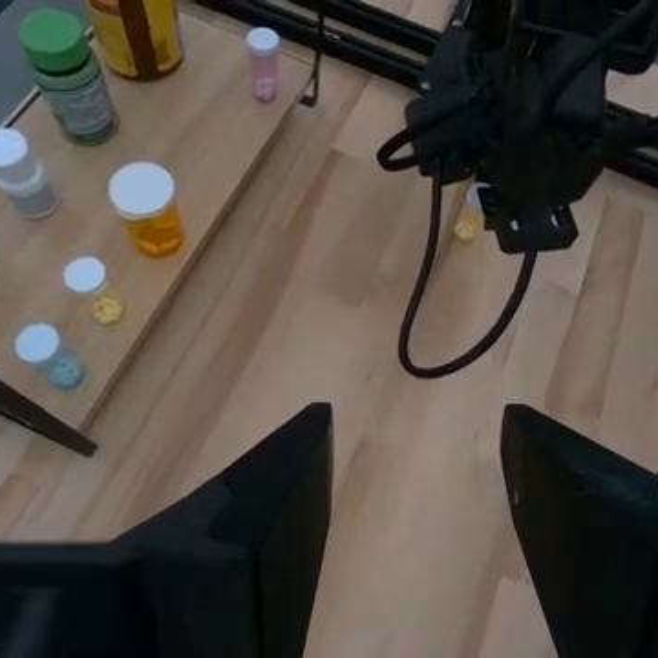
- Moving a pointer leftward across the image, is the orange white-capped bottle at (143, 181) reached after the pink vial?
- yes
- Which horizontal direction in the image must a gripper holding the pink vial go to deliver it to the orange white-capped bottle at (143, 181), left or right?
- left
- In standard image coordinates, where y grows downward, which of the orange white-capped bottle at (143, 181) or the pink vial has the larger y value?
- the orange white-capped bottle
- If the photo were rotated 90 degrees clockwise, which would be further right: the orange white-capped bottle at (143, 181) or the pink vial?
- the pink vial
